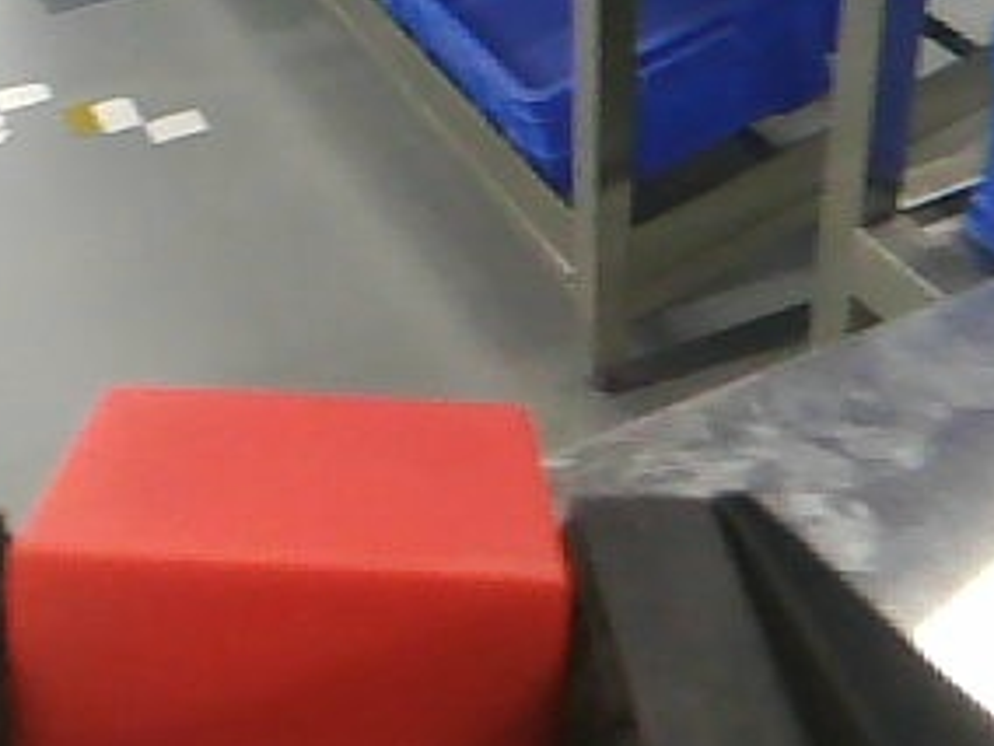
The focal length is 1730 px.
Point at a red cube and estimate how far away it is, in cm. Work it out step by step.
Pixel: (292, 607)
Opposite edges: (15, 717), (558, 717)
Span in pixels = 558 - 15 = 543 px
Actual span ≈ 3.2 cm
Distance = focal length · actual span / span in pixels = 1730 · 3.2 / 543 = 10.2 cm
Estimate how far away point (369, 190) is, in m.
1.835
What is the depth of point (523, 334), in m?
1.579
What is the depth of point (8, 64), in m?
2.130
